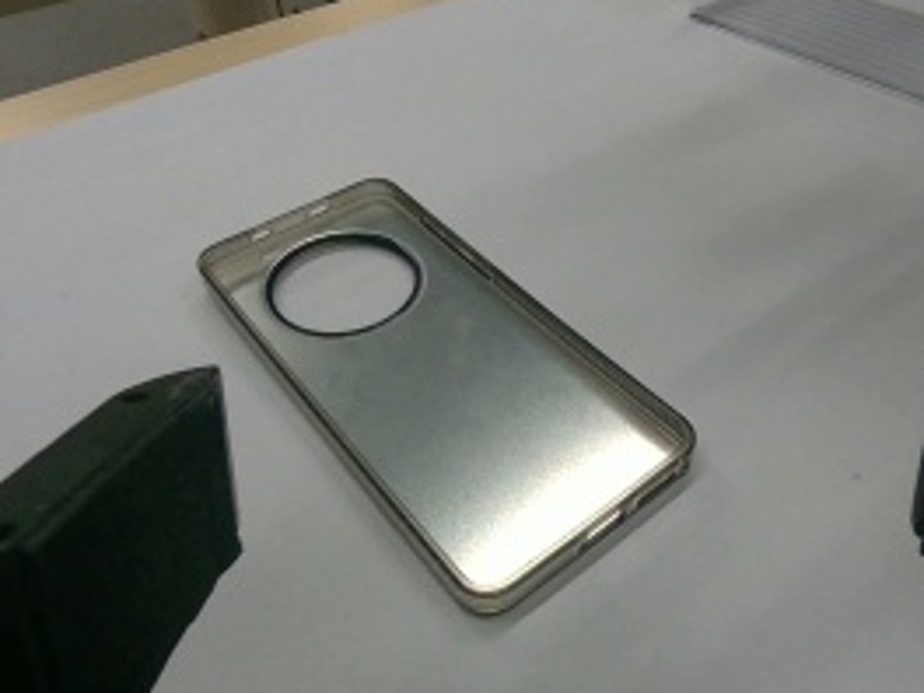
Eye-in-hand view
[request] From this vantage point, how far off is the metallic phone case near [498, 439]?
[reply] Somewhere near 22 centimeters.
